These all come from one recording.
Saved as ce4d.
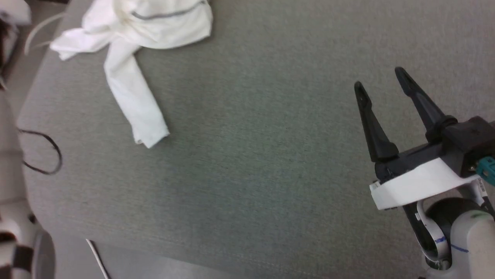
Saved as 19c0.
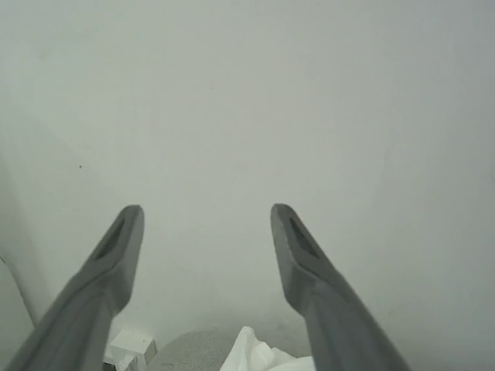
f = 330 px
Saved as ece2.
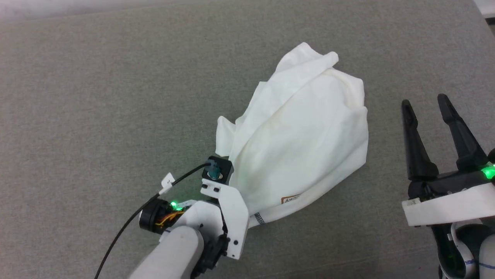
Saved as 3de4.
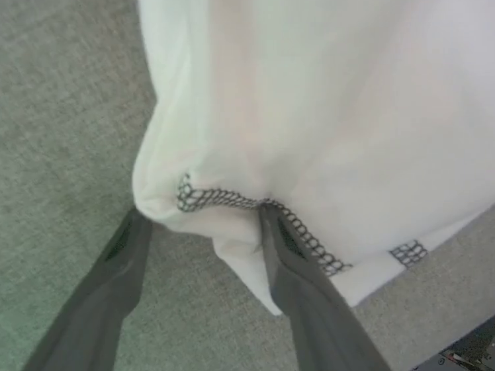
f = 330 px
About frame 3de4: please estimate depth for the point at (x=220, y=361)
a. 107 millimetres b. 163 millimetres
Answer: a
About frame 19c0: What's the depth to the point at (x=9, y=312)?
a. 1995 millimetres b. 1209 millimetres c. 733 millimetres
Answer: c
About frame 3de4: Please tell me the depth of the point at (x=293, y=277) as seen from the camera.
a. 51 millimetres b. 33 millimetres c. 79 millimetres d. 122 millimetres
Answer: c
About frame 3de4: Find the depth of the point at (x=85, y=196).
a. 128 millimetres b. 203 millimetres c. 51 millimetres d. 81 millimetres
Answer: d
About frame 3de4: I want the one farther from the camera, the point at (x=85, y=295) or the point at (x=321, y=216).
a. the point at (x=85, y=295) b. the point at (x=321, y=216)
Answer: b
